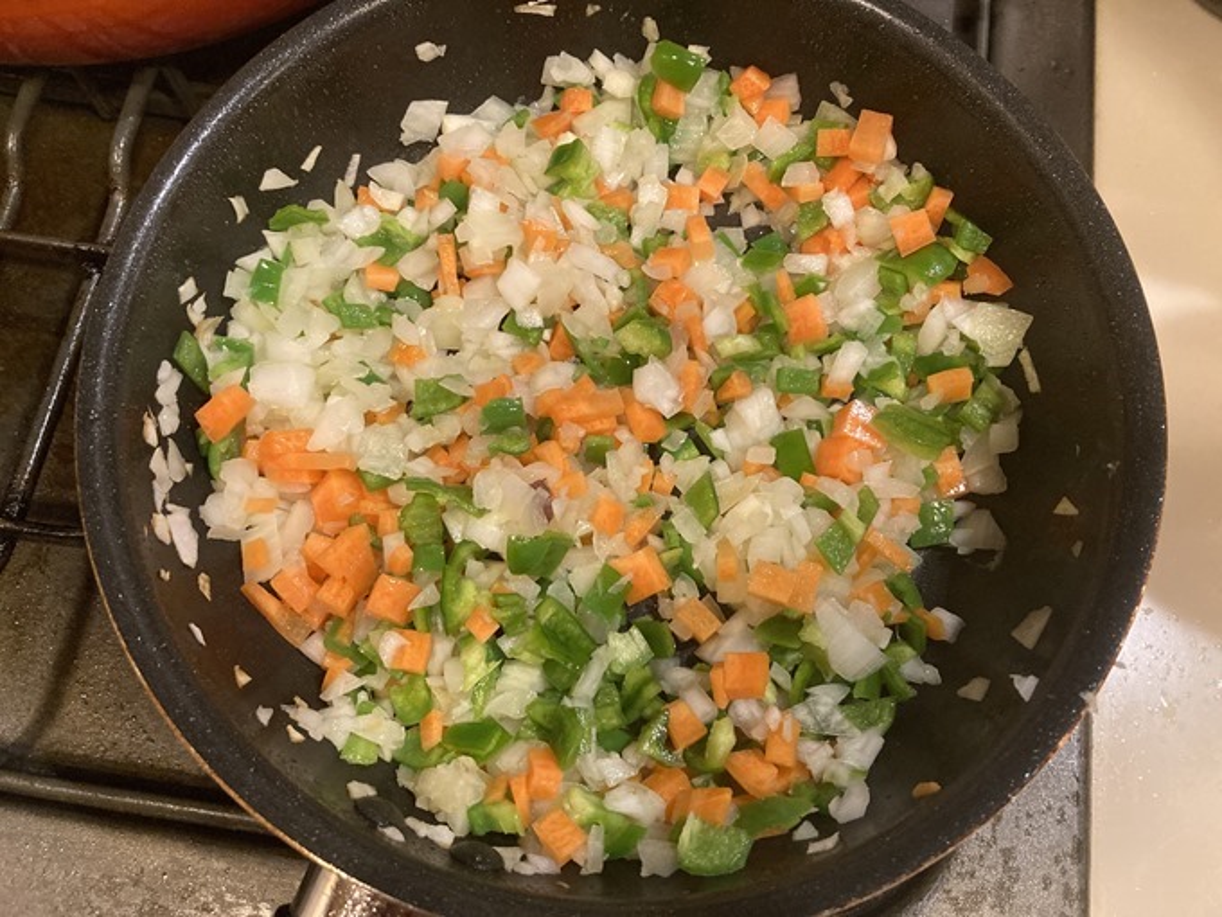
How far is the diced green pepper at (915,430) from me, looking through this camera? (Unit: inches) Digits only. 16.9
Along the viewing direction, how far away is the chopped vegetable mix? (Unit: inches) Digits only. 17.1
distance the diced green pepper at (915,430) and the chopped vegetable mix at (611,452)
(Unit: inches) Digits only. 3.0
